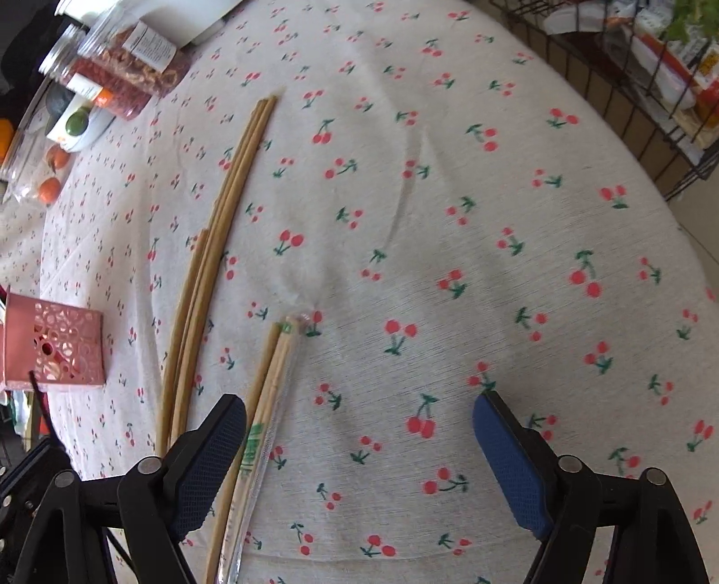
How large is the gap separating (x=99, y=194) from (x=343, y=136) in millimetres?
303

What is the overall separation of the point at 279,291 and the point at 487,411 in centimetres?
11.2

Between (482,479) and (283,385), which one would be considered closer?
(482,479)

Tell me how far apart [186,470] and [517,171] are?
164 millimetres

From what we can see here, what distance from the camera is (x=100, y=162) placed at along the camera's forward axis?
0.286 m

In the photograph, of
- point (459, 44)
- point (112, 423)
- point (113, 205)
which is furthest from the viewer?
point (113, 205)

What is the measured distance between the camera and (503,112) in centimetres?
13.2

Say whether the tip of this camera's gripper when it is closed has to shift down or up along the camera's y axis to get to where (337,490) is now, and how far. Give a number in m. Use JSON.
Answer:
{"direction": "down", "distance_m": 0.050}

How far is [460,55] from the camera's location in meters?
0.146

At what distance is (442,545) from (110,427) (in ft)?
0.889

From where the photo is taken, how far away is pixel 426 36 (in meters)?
0.156

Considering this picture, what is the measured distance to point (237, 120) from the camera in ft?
0.661

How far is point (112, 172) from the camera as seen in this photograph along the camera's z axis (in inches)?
10.49

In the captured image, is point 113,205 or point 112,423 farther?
point 113,205

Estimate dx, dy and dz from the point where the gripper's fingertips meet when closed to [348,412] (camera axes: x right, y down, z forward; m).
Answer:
(-0.006, 0.012, 0.011)

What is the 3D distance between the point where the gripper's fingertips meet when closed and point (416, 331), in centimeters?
3.3

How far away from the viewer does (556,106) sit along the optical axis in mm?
121

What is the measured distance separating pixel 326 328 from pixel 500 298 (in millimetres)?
77

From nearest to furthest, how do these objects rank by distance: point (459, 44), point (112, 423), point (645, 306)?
1. point (645, 306)
2. point (459, 44)
3. point (112, 423)

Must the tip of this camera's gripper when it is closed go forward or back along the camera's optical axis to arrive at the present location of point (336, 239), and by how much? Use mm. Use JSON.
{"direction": "forward", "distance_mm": 27}

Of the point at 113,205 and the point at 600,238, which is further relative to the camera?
the point at 113,205

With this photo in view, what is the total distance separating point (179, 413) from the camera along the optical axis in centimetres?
17.2

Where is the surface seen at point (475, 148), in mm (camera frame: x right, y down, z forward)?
(53, -72, 136)

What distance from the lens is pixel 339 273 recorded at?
0.502 ft

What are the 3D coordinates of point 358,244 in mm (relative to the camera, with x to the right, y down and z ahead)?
(-1, -26, 152)

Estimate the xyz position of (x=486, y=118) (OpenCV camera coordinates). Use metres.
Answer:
(0.061, -0.090, 0.136)

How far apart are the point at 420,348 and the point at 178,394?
14.5 centimetres
